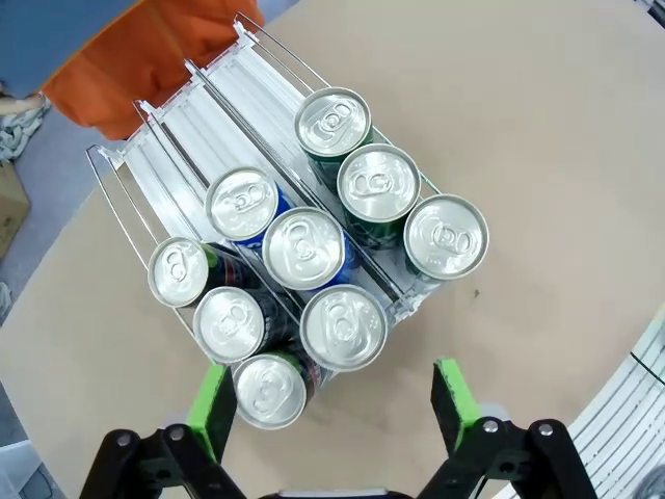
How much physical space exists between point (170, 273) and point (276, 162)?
0.585 ft

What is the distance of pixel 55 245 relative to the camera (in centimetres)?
42.1

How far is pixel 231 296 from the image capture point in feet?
0.806

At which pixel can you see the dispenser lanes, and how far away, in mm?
(223, 100), 402 mm

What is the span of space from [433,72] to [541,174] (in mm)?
166

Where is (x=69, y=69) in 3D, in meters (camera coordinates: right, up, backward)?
(-0.356, 0.245, -0.367)

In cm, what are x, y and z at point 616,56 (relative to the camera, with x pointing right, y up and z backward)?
(38.9, 26.8, -35.5)

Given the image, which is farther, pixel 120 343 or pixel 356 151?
pixel 120 343

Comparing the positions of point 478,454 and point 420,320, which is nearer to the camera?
point 478,454

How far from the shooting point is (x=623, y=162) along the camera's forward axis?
33.9 cm

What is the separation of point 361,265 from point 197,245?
16.2 centimetres

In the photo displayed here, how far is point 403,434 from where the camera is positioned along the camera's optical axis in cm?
33.7

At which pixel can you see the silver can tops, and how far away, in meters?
(301,246), 0.227 meters

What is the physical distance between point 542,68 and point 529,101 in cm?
6.0

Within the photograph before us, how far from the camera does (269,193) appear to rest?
0.776 feet

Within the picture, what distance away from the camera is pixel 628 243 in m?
0.329

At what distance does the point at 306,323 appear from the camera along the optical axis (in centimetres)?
21.8

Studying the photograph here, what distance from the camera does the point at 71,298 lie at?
1.329ft

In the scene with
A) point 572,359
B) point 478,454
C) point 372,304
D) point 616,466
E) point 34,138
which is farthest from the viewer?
point 34,138
